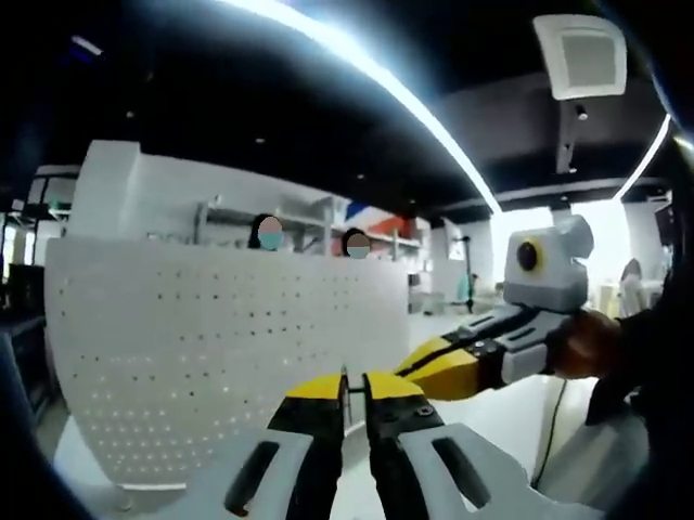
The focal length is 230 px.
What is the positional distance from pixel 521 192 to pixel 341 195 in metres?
3.83

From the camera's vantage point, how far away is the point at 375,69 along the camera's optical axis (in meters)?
1.23

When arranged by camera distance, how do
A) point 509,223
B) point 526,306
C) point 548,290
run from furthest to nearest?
1. point 509,223
2. point 526,306
3. point 548,290

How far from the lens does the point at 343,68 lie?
62.36 inches

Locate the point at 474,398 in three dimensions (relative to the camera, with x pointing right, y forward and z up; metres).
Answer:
(0.327, 0.472, -0.352)

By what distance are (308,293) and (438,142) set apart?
10.662 feet

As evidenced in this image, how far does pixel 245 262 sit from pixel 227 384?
0.562 ft

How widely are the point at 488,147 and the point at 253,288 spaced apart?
12.163 feet

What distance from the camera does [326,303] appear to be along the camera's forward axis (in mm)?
386

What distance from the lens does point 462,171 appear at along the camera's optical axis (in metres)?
3.47

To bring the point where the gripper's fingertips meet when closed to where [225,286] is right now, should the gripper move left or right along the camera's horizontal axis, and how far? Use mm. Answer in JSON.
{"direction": "left", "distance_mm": 160}

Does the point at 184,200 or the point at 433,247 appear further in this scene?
the point at 433,247

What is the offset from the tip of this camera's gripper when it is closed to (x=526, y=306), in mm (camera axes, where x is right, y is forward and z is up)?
(146, 22, 17)

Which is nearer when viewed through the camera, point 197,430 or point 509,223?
point 197,430

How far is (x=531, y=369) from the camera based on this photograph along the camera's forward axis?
9.9cm

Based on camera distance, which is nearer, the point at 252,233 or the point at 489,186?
the point at 252,233

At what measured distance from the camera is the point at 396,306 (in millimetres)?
534

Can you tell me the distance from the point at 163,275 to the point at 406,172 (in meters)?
3.87

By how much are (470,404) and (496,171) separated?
417.4 centimetres

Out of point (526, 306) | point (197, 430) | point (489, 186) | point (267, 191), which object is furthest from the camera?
point (489, 186)

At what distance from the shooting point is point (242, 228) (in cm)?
245.2

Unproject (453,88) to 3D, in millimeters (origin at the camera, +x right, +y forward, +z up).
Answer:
(1105, 1741, 1894)

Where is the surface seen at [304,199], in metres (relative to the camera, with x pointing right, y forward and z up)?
(-0.691, 3.296, 0.972)

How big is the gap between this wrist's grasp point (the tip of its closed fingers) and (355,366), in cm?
33.5

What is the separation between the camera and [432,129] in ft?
6.42

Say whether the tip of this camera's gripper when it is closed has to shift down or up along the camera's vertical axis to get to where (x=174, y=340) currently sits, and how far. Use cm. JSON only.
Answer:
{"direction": "down", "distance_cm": 4.1}

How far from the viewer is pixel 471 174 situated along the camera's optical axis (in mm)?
2903
